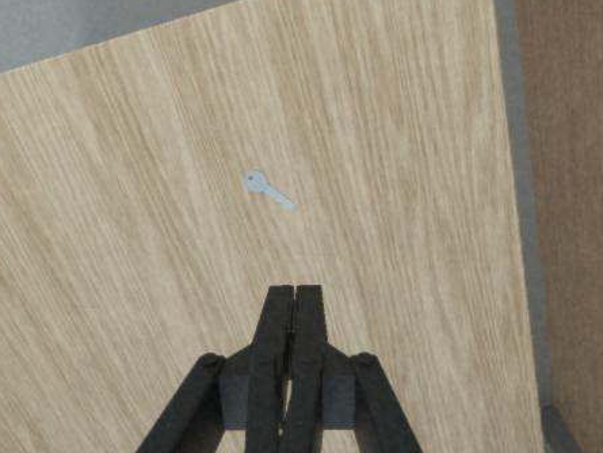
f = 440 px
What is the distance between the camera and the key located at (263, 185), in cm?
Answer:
38.5 centimetres
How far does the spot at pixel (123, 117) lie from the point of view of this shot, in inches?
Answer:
14.6 inches
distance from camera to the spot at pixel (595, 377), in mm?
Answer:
1072 millimetres
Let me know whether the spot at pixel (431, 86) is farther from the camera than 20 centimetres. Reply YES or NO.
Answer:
YES
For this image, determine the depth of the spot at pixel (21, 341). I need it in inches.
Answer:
18.8 inches
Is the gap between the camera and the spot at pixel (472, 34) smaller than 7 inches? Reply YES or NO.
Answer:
NO
